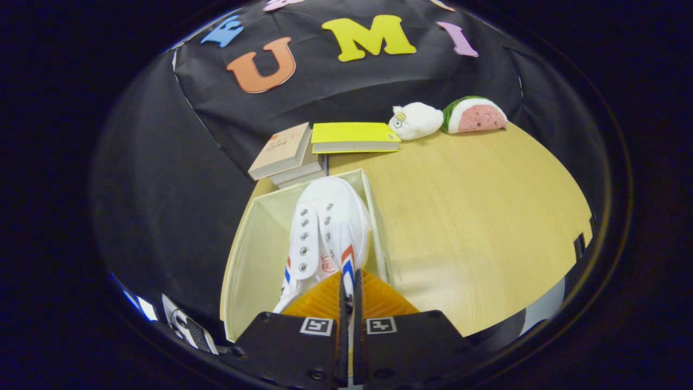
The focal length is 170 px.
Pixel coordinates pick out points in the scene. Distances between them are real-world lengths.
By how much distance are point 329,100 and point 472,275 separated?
840 mm

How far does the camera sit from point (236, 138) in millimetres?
719

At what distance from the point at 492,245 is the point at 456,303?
0.481 feet

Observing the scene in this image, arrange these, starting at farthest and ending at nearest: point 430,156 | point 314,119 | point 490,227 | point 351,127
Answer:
1. point 314,119
2. point 351,127
3. point 430,156
4. point 490,227

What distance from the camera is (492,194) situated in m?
0.318

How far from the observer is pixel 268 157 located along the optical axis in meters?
0.452

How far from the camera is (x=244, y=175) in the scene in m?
0.886

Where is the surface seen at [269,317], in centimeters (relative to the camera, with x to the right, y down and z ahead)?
(-4.2, 6.9, 6.1)

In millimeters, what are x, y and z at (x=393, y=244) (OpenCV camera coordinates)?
(80, 98, 314)

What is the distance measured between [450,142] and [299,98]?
652 millimetres

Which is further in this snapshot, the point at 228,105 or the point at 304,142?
the point at 228,105

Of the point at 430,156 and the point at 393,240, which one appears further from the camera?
the point at 430,156

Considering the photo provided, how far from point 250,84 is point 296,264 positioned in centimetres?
88.0

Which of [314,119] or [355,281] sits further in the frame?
[314,119]

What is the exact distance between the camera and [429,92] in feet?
1.994

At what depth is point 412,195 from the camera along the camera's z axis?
0.386 meters

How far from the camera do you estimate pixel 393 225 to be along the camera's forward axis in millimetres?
345

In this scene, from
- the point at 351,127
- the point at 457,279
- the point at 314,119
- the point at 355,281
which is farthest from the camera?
the point at 314,119

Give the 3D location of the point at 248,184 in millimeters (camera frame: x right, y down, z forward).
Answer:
(-614, -96, 910)

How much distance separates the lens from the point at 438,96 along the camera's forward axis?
2.036ft

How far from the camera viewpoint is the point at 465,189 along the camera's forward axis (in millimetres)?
354

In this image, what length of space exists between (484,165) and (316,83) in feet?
2.400

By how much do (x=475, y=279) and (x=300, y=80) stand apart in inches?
36.88
